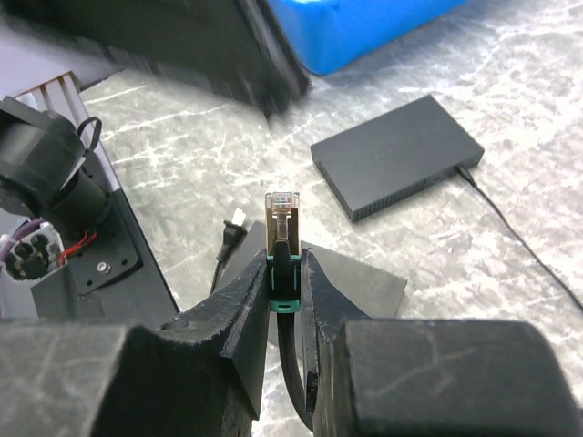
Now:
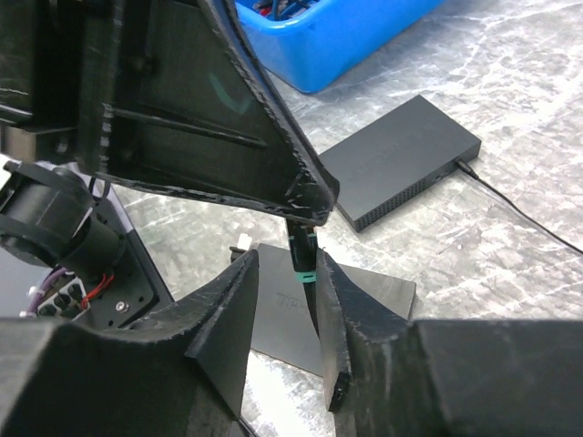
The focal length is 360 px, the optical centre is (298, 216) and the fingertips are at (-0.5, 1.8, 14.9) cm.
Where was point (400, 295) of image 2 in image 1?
[391, 290]
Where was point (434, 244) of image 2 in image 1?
[426, 244]
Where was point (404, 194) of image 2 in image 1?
[404, 192]
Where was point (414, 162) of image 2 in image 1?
[416, 162]
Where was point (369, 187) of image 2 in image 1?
[371, 179]
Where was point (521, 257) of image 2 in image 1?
[506, 267]
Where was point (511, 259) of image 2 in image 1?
[496, 267]
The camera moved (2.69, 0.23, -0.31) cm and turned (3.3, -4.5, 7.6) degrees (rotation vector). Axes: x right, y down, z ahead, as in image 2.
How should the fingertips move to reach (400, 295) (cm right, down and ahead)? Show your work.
Match in image 1: (391, 290)
Lens distortion: small
With the camera's turn undone = (391, 290) rotated by (-3.3, 4.5, -7.6) degrees = (434, 299)
Shift in x = 434 − 400 = 34 px
Pixels from centre = 434 − 298 = 136 px
Depth = (focal length × move right − pixels from centre × move ahead) ÷ shift = (360 × 2.69 − 136 × (-0.31)) ÷ 34 = (968.4 − (-42.16)) ÷ 34 = 1010.56 ÷ 34 = 29.7 cm
Right of the camera = (x − centre x) × depth ÷ focal length = (400 − 298) × 29.7 ÷ 360 = 8.4 cm
Down from the camera = (y − centre y) × depth ÷ focal length = (295 − 216) × 29.7 ÷ 360 = 6.5 cm
Offset = (right, down, depth) − fingertips = (8.4, 6.5, 29.7) − (-0.5, 1.8, 14.9) = (8.9, 4.7, 14.8) cm
Between the fingers? no
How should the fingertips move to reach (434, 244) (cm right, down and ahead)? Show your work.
Match in image 1: (426, 244)
Lens distortion: small
With the camera's turn undone = (426, 244) rotated by (-3.3, 4.5, -7.6) degrees = (464, 246)
Shift in x = 464 − 434 = 30 px
Pixels from centre = 464 − 298 = 166 px
Depth = (focal length × move right − pixels from centre × move ahead) ÷ shift = (360 × 2.69 − 166 × (-0.31)) ÷ 30 = (968.4 − (-51.46)) ÷ 30 = 1019.86 ÷ 30 = 34.0 cm
Right of the camera = (x − centre x) × depth ÷ focal length = (434 − 298) × 34.0 ÷ 360 = 12.8 cm
Down from the camera = (y − centre y) × depth ÷ focal length = (244 − 216) × 34.0 ÷ 360 = 2.6 cm
Offset = (right, down, depth) − fingertips = (12.8, 2.6, 34.0) − (-0.5, 1.8, 14.9) = (13.3, 0.8, 19.1) cm
Between the fingers? no
